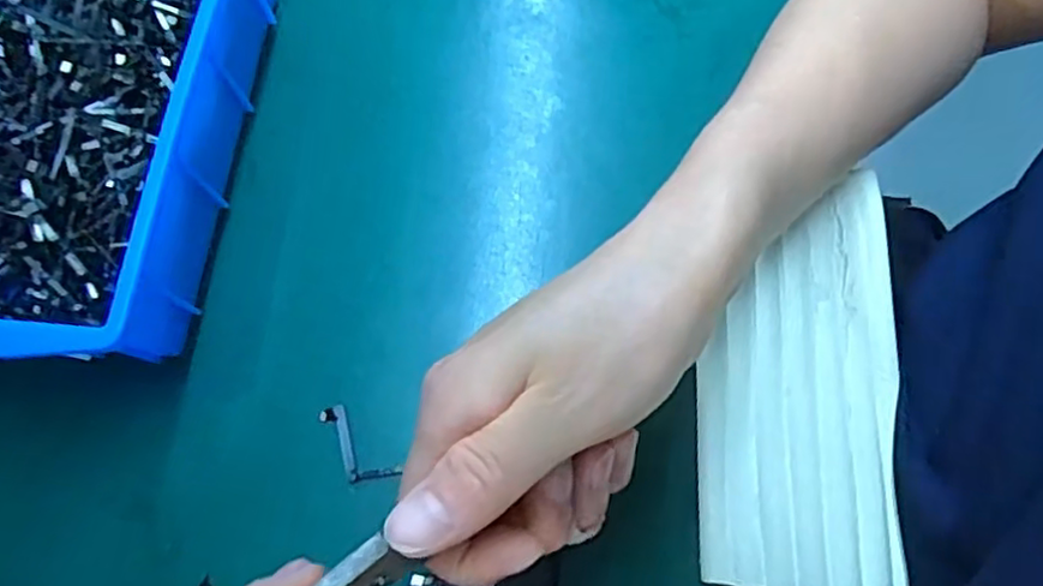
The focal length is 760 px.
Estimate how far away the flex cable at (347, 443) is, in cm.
29.9
